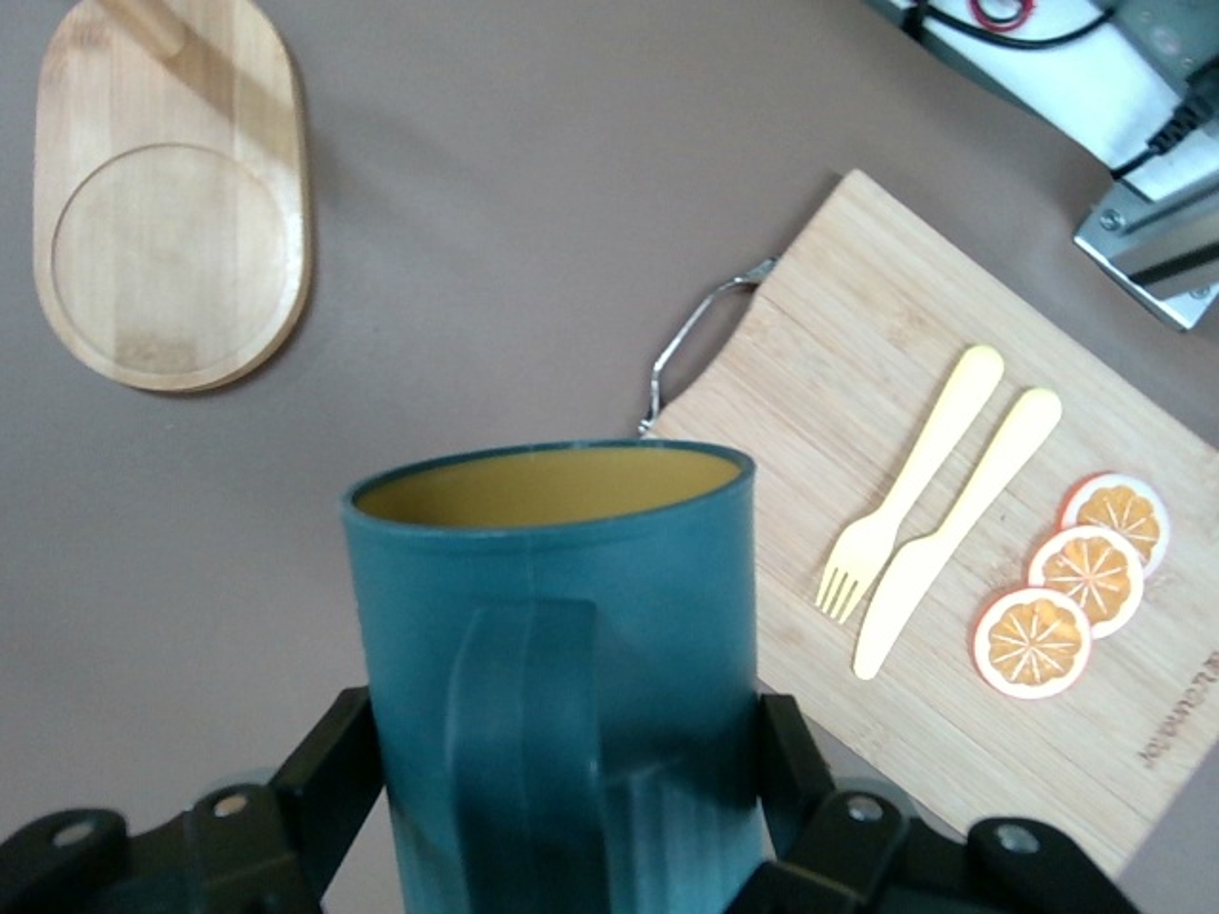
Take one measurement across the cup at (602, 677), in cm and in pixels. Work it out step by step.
Real size ~ 6.9 cm
Opposite edges: (370, 684), (755, 674)
Size in pixels = sqrt((755 - 370)**2 + (684 - 674)**2) = 385 px
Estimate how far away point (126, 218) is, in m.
0.38
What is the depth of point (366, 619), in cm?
12.9
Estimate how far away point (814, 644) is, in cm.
37.3
